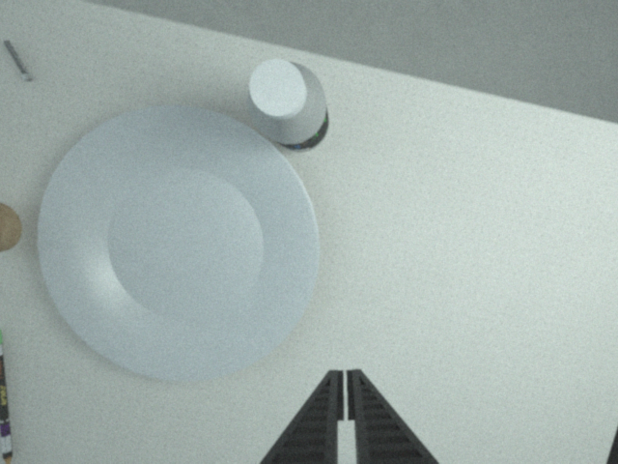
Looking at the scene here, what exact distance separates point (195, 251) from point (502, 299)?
0.28 meters

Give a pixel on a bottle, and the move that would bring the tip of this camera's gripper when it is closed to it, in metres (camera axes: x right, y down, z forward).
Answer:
[286, 103], offset (-0.026, -0.124, 0.074)

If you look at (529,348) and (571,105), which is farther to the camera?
(571,105)

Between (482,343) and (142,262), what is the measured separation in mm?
321

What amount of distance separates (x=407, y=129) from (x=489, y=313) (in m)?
0.19

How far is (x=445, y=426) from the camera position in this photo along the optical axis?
0.38 metres

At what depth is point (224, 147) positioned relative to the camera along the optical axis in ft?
1.16

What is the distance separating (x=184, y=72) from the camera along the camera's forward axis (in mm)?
361

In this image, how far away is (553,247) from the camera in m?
0.35

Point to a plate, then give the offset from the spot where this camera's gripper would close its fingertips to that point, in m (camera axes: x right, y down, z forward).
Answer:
[178, 243], offset (-0.129, -0.044, 0.224)

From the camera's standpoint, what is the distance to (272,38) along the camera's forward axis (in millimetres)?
1168

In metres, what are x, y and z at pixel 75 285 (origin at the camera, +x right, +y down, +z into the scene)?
(-0.202, 0.047, 0.377)

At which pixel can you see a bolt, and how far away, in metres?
[18, 62], 0.364 metres

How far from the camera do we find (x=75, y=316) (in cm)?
37.7

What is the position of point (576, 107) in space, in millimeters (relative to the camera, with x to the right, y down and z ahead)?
(788, -365, 1124)

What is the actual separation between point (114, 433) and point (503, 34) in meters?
1.28

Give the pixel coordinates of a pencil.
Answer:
(1, 394)

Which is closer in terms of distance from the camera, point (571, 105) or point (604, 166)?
point (604, 166)

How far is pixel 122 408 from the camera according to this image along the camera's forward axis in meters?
0.40

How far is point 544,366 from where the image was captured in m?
0.37
